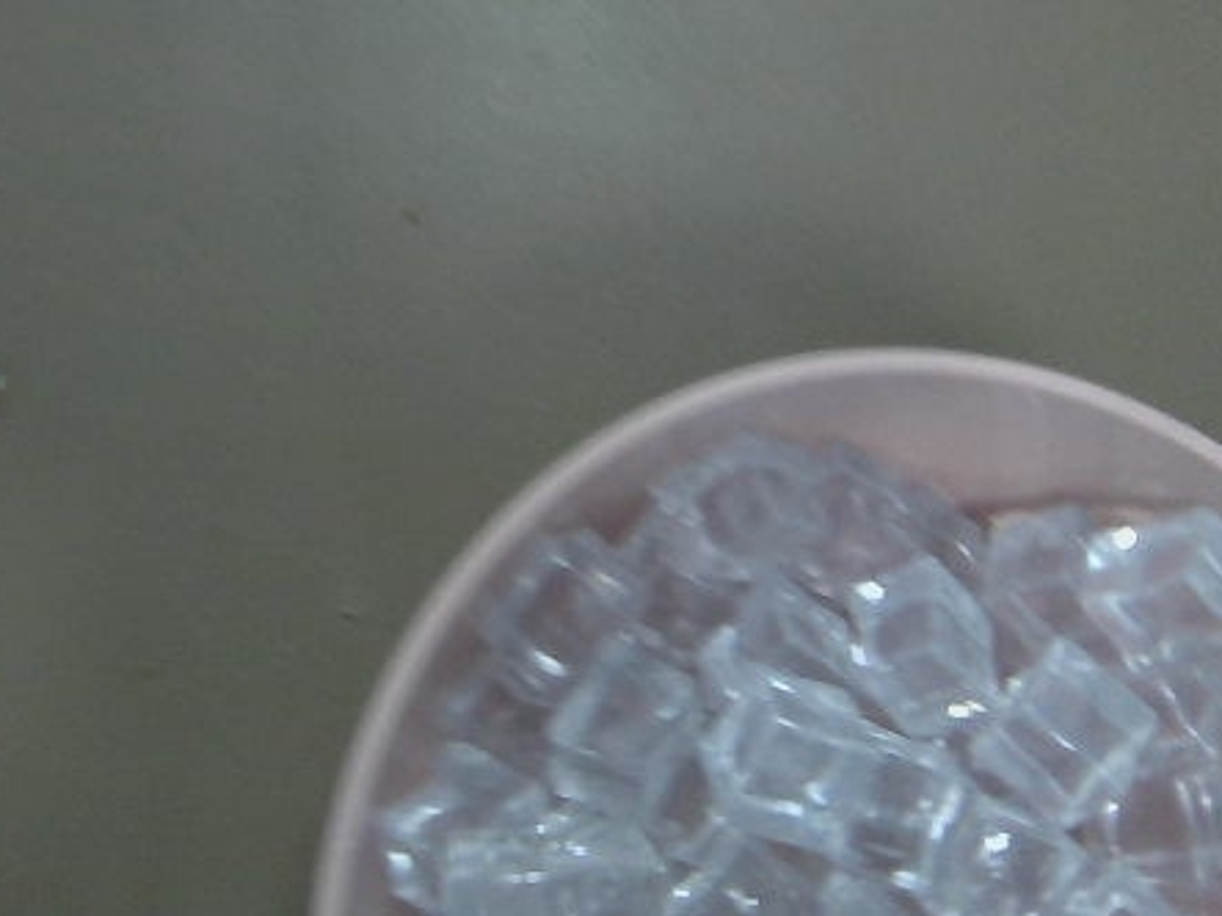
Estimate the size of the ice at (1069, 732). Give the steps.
Real size ≈ 2.8 cm
Endpoints: (1021, 799), (1110, 676)
Apparent size = √((1110 - 1021)² + (799 - 676)²) = 152 px
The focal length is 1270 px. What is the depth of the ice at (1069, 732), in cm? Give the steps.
Depth = focal length · real size / apparent size = 1270 · 2.8 / 152 = 23.4 cm
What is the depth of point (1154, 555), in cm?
23.1
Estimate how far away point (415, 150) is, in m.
0.320
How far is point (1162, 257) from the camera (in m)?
0.328
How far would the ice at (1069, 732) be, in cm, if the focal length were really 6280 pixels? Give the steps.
Depth = focal length · real size / apparent size = 6280 · 2.8 / 152 = 115.7 cm
